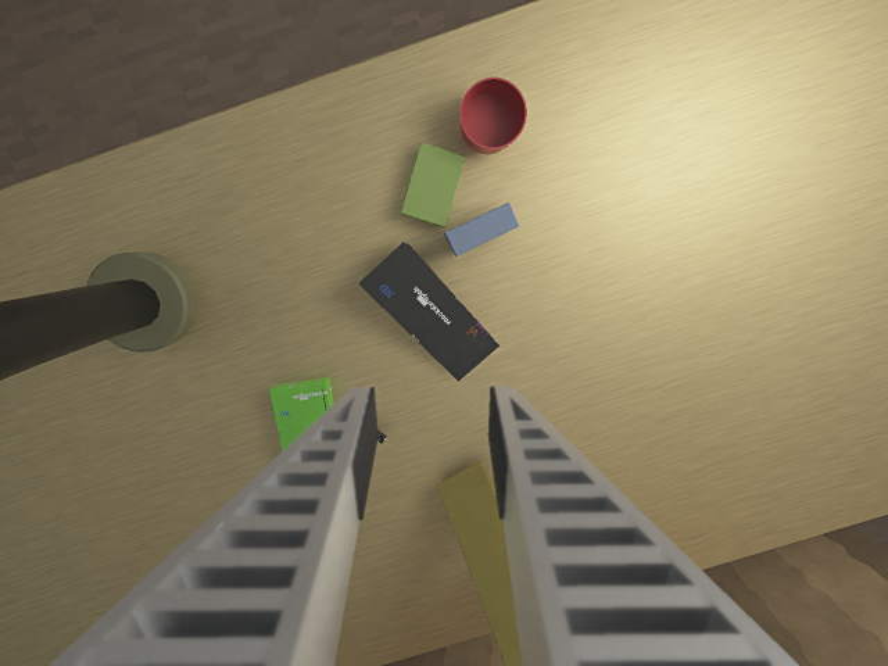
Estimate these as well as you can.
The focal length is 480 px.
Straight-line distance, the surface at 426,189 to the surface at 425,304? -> 10 centimetres
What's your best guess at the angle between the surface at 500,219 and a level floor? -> 0°
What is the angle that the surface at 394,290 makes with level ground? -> 15°
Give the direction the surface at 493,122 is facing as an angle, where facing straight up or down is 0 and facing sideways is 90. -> 0°
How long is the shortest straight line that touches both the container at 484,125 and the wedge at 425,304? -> 10 centimetres
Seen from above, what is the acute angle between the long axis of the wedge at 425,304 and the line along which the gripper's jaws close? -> 49°
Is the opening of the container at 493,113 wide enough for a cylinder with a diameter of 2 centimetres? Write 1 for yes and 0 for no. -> 1
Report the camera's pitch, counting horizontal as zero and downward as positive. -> 78°
